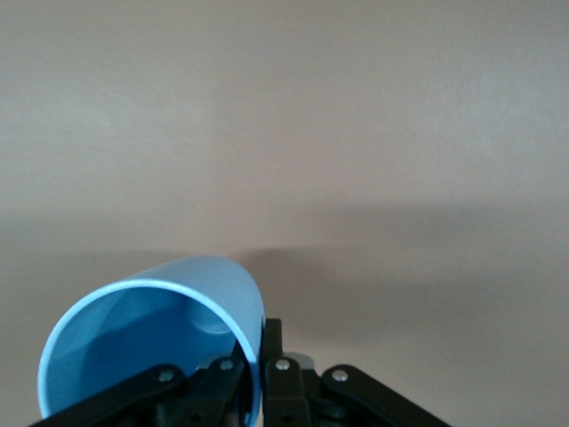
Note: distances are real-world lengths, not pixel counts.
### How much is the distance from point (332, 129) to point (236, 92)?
7.6 centimeters

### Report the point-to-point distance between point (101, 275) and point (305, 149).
18.7 centimeters

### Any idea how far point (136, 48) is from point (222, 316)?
22.0 centimeters

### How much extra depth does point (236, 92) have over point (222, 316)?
13.5 centimeters

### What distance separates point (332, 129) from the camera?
25.8 centimeters

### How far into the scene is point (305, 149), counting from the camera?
26.0 centimeters

